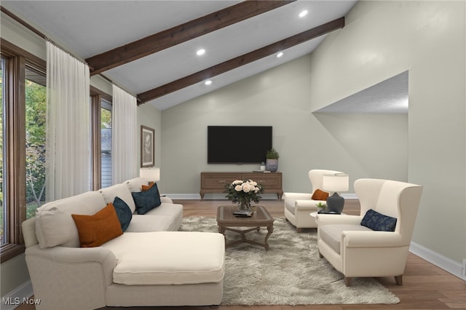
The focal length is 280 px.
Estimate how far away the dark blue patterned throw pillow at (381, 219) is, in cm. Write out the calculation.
Opposite edges: (363, 217), (395, 229)
Physical span ≈ 37.3 cm
Span in the image = √((395 − 363)² + (229 − 217)²) = 34 px
Distance = focal length × physical span ÷ span in the image = 280 × 37.3 ÷ 34 = 307.2 cm
